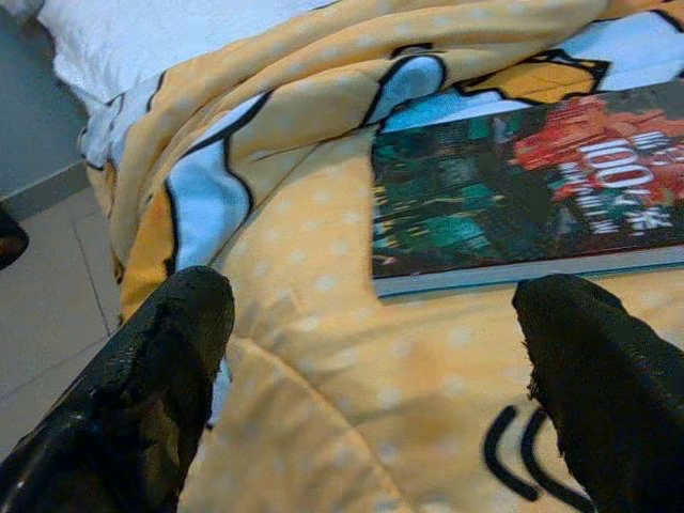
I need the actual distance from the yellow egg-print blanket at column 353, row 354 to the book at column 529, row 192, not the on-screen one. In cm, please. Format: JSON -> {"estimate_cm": 13.0}
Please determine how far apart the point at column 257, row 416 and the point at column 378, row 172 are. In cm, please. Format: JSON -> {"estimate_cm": 16.8}
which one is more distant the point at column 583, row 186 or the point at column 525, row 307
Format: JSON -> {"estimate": "point at column 583, row 186"}
